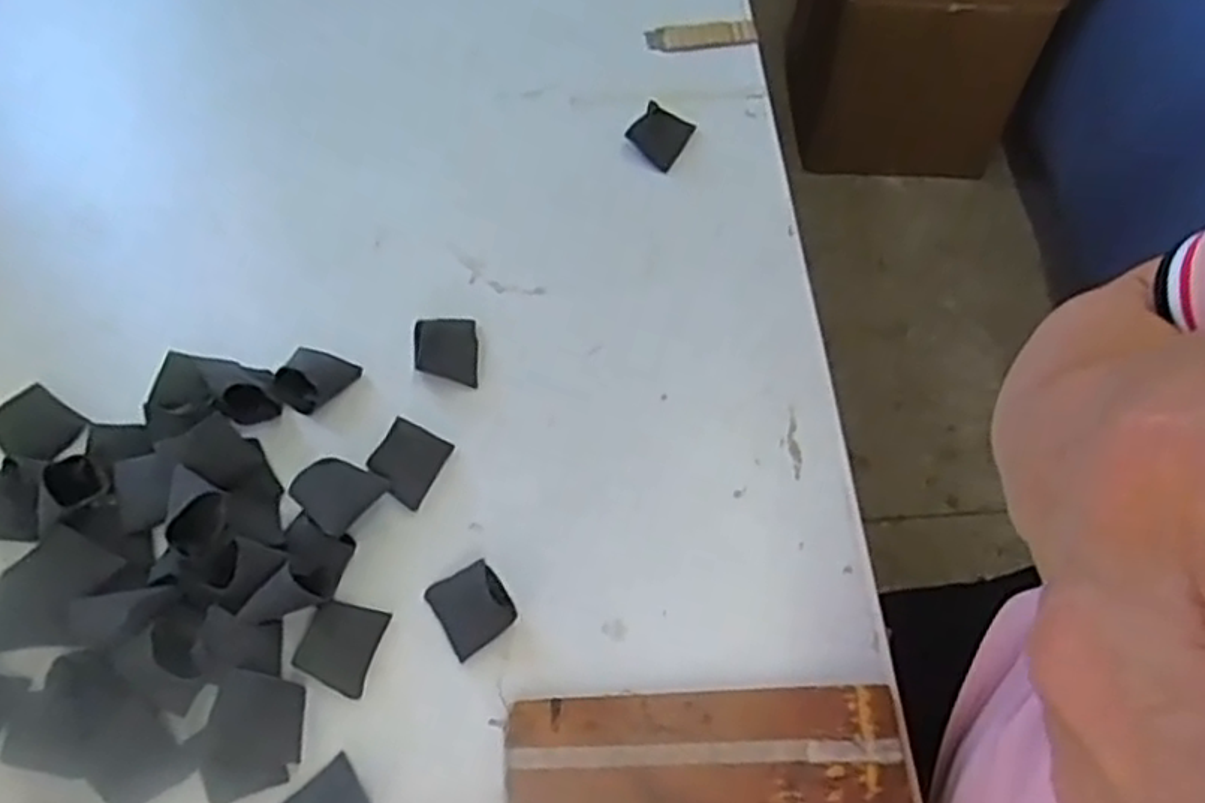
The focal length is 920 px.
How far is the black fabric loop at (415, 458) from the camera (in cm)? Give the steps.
Endpoints: (428, 430), (389, 494)
True size ≈ 4.0 cm
Apparent size = √((428 - 389)² + (494 - 430)²) = 75 px
Distance = focal length · true size / apparent size = 920 · 4.0 / 75 = 49.1 cm
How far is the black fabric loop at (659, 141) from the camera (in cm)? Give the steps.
Endpoints: (631, 122), (682, 154)
True size ≈ 3.8 cm
Apparent size = √((682 - 631)² + (154 - 122)²) = 60 px
Distance = focal length · true size / apparent size = 920 · 3.8 / 60 = 58.3 cm
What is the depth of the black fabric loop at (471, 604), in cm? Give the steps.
Endpoints: (448, 575), (488, 646)
True size ≈ 3.9 cm
Apparent size = √((488 - 448)² + (646 - 575)²) = 81 px
Distance = focal length · true size / apparent size = 920 · 3.9 / 81 = 44.3 cm
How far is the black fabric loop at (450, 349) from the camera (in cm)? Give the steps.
Endpoints: (465, 318), (466, 388)
True size ≈ 3.9 cm
Apparent size = √((466 - 465)² + (388 - 318)²) = 70 px
Distance = focal length · true size / apparent size = 920 · 3.9 / 70 = 51.3 cm
